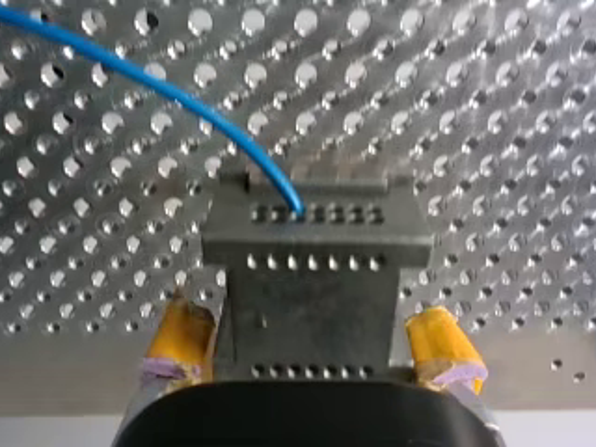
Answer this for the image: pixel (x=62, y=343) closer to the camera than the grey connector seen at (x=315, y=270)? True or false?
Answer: False.
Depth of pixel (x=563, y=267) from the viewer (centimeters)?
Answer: About 27.3 centimeters.
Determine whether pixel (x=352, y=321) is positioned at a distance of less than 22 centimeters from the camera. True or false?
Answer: True.
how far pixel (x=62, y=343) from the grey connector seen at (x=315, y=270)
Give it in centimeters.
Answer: About 21.2 centimeters.
